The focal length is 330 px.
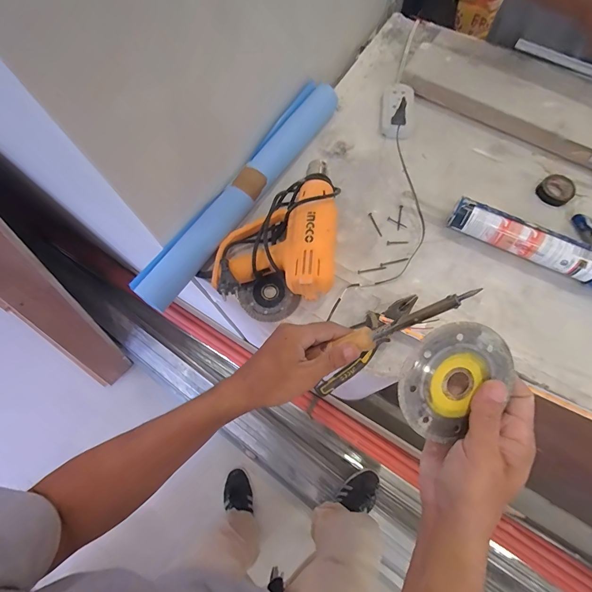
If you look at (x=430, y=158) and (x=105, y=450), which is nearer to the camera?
(x=105, y=450)

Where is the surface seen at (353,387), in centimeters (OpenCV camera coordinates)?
(18.6, 29.8, 107.1)

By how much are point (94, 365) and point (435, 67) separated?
130.6 centimetres

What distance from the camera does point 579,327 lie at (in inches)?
19.54

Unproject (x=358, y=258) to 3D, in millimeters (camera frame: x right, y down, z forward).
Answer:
(104, -63, 550)

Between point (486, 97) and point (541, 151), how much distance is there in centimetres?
14.1

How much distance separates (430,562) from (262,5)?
634 millimetres

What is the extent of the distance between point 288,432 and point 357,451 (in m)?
0.257

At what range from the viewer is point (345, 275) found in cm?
53.9

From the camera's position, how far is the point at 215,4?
0.383m

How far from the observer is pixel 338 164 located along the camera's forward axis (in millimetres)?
627

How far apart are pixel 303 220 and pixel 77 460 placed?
0.403 m

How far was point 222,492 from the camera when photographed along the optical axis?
1.142m

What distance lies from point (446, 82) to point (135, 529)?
1.448 m

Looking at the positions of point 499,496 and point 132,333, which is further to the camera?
point 132,333

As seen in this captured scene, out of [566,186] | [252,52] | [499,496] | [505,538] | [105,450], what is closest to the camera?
[499,496]

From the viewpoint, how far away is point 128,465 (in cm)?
33.1

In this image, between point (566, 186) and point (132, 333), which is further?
point (132, 333)

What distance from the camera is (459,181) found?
23.24 inches

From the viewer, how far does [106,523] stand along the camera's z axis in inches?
13.20

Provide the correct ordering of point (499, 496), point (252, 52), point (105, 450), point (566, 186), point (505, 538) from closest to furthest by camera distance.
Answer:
point (499, 496) → point (105, 450) → point (252, 52) → point (566, 186) → point (505, 538)

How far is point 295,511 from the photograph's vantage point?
1108 millimetres

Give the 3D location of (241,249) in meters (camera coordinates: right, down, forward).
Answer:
(-0.094, -0.082, 0.574)
